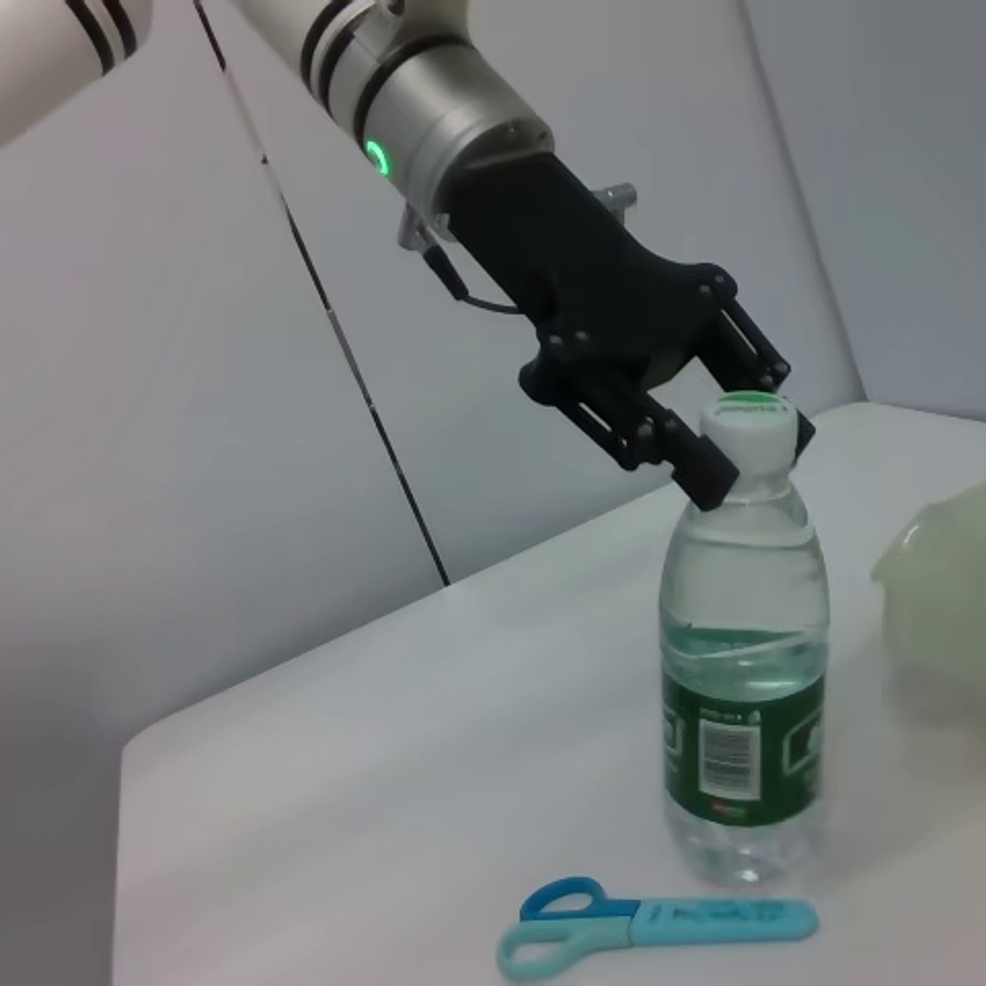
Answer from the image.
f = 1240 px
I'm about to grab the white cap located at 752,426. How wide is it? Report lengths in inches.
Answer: It measures about 1.2 inches.
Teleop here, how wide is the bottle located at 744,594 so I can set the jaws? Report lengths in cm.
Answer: It measures about 5.6 centimeters.
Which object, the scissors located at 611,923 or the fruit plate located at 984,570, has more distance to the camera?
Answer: Probably the fruit plate.
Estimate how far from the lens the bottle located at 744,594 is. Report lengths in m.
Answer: Approximately 0.413 meters.
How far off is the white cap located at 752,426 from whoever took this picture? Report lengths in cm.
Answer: I'd say 40.3 centimeters.
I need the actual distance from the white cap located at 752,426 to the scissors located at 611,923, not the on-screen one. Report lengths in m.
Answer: Somewhere around 0.195 meters.
